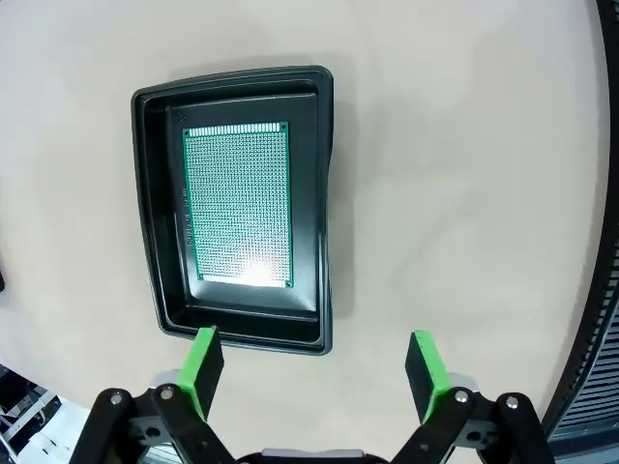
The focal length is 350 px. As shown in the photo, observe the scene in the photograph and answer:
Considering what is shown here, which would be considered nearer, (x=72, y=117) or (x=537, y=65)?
(x=537, y=65)

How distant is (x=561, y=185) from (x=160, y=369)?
0.40 meters

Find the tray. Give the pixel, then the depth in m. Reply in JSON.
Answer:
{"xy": [156, 243], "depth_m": 0.238}

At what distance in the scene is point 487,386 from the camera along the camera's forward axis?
253 millimetres

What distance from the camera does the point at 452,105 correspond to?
0.20 m

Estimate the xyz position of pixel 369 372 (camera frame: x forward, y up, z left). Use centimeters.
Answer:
(27.0, -10.8, -5.1)

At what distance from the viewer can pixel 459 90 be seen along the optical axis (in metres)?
0.19

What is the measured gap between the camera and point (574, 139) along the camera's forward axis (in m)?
0.18

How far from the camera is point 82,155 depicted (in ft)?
0.86

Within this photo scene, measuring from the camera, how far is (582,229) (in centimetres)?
19.8

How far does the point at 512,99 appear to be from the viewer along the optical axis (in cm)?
18.5

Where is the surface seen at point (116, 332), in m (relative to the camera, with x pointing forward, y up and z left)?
(0.320, -0.096, 0.204)

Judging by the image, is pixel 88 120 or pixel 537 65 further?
pixel 88 120

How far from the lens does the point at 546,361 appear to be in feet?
0.77

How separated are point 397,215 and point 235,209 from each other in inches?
4.48

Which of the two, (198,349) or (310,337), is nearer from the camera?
(198,349)

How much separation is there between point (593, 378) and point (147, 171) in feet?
1.30

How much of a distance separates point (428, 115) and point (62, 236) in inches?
13.96
